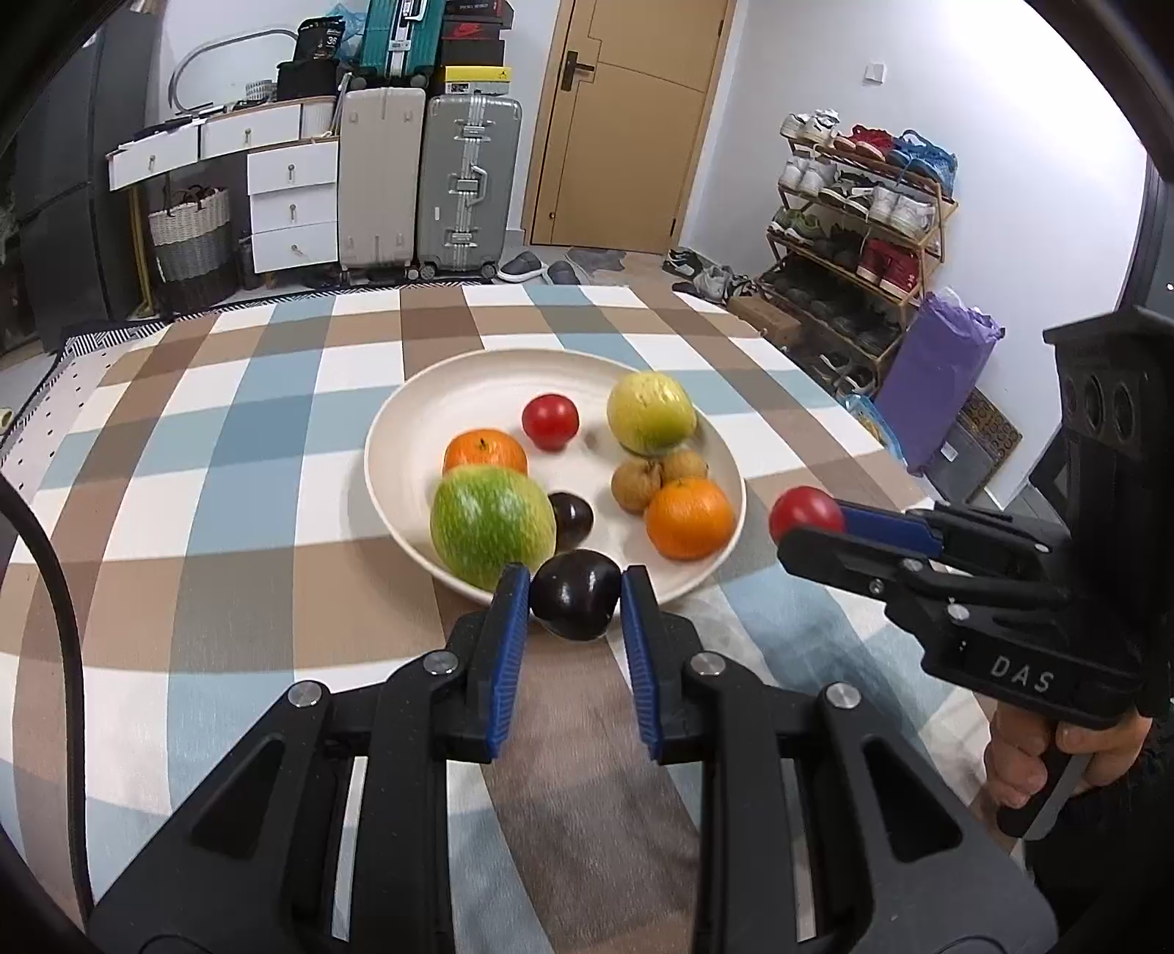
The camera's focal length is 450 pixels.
The distance of the orange seen at <690, 518> from the tomato seen at <548, 419> is about 97 mm.
Of the plate seen at <483, 389> and the orange seen at <690, 518>, the more remote from the camera is the plate.
To grasp the tomato seen at <548, 419>, the gripper must open about 31 mm.
The green fruit seen at <491, 514> appears at a camera distance of 161 mm.
